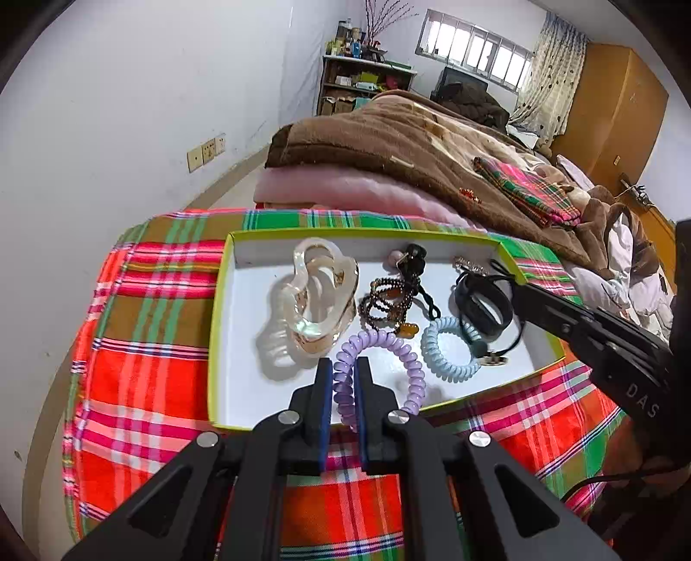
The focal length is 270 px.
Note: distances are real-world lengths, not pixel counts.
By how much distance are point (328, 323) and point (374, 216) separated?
0.575 feet

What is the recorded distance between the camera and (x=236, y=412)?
0.478 feet

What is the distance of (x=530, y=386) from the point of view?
18.8cm

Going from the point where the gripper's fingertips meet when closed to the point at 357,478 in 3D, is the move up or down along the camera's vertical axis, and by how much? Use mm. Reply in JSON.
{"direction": "down", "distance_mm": 74}

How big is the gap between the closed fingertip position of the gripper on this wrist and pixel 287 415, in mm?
54

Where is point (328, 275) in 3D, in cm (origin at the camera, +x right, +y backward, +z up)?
(-1.1, -22.7, 1.9)

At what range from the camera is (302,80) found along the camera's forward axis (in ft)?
4.453

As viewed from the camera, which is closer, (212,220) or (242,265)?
(242,265)

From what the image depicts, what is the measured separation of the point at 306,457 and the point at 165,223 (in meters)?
0.276

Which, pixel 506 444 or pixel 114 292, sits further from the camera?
pixel 114 292

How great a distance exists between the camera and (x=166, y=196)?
30.37 inches

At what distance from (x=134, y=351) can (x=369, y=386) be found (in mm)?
173

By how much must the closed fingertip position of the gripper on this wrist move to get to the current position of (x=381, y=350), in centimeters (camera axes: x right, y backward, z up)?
(2.9, -5.9, -0.4)

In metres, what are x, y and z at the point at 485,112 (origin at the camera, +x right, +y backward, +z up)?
(1.159, -1.524, 1.493)

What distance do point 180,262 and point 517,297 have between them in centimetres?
26.1

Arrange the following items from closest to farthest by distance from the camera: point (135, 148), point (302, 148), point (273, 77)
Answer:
1. point (302, 148)
2. point (135, 148)
3. point (273, 77)

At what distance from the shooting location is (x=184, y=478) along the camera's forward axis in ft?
0.167

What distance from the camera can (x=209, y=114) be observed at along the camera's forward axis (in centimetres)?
78.4

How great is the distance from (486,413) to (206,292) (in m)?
0.242

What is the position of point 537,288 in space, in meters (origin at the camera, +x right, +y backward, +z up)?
(0.111, -0.121, 0.006)

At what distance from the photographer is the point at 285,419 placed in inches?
3.04

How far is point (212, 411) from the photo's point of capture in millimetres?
117

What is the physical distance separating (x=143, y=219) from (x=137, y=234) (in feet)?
2.278

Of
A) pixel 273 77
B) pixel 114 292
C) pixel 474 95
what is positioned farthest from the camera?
pixel 474 95

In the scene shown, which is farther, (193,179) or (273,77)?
(273,77)

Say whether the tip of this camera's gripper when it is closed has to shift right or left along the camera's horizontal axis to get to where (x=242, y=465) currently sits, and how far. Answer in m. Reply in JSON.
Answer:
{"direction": "left", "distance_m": 0.026}

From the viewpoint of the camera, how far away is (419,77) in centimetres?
167.9
